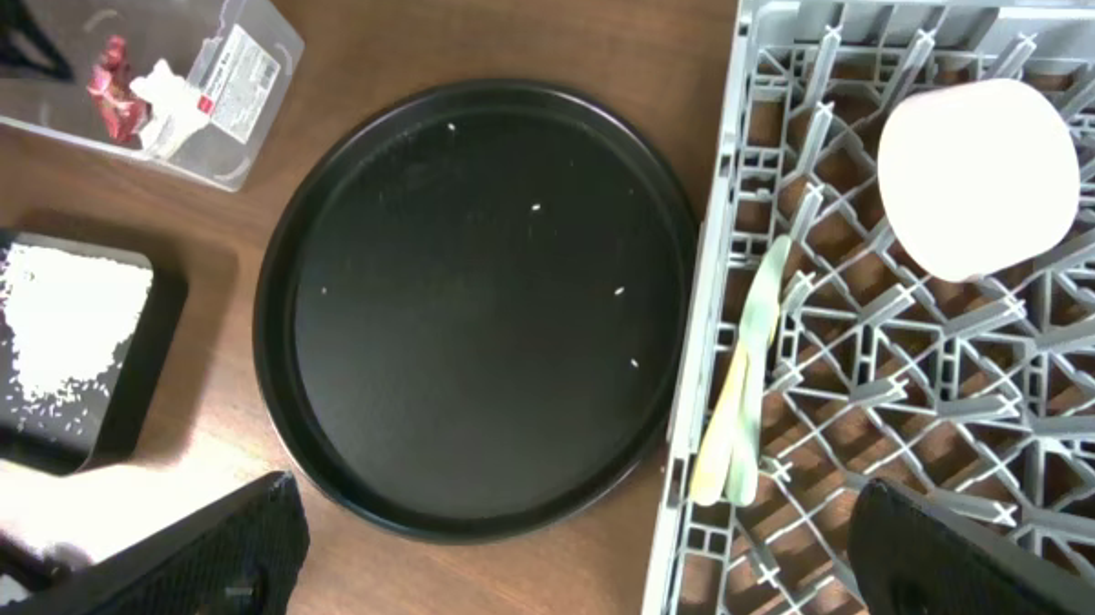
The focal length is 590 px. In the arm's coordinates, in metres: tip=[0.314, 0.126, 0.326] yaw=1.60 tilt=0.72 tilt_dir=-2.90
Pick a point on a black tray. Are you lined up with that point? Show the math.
Black tray: pixel (471, 296)
Spot straight below the gripper: (662, 467)
Error right in the image ≈ -0.150 m
Error up in the image ≈ 0.125 m
Image right, in the arm's axes = (cos(yaw), sin(yaw)) = (cos(1.60), sin(1.60)) = (-0.029, 1.000)
Image up, in the arm's axes = (-sin(yaw), cos(yaw)) = (-1.000, -0.029)
Move = error right × image right + error up × image up = -0.150 × (-0.029, 1.000) + 0.125 × (-1.000, -0.029) = (-0.121, -0.154) m
Target = tip + move = (0.314, 0.126) + (-0.121, -0.154) = (0.193, -0.028) m
Distance to move = √((-0.121)² + (-0.154)²) = 0.196 m
Lined up (within 0.02 m)? 0.196 ≥ 0.02, so no
